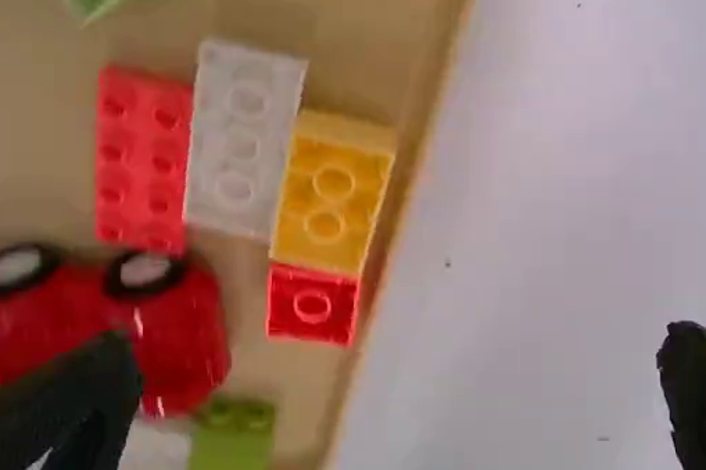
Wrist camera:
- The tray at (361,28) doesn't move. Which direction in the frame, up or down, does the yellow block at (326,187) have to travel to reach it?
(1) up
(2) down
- 1
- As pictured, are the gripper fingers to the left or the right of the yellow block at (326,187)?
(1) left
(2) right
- 2
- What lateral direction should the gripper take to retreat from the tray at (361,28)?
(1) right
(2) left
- 1
